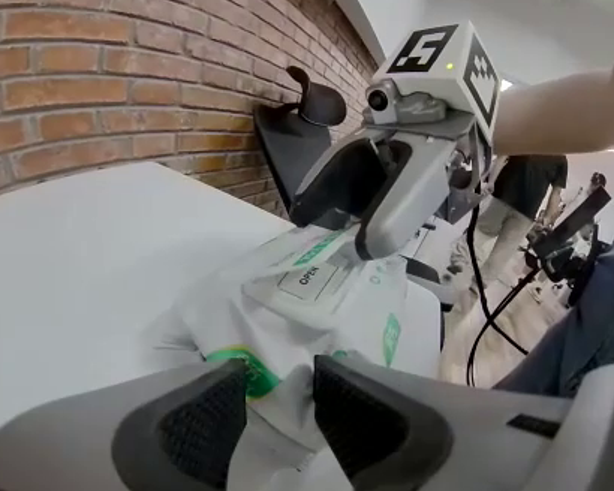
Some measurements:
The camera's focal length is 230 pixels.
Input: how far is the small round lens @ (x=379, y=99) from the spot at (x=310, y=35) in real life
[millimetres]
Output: Roughly 908mm in a straight line.
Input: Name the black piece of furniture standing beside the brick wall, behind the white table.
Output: an office chair with headrest
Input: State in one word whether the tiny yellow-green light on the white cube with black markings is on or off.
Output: on
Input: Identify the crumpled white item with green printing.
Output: a plastic bag
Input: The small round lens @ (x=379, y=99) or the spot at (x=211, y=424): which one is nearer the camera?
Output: Looks like the spot at (x=211, y=424).
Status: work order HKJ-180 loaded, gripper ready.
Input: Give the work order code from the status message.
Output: HKJ-180
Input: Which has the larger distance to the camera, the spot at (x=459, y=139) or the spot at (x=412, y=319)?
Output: The spot at (x=412, y=319) lies farther out.
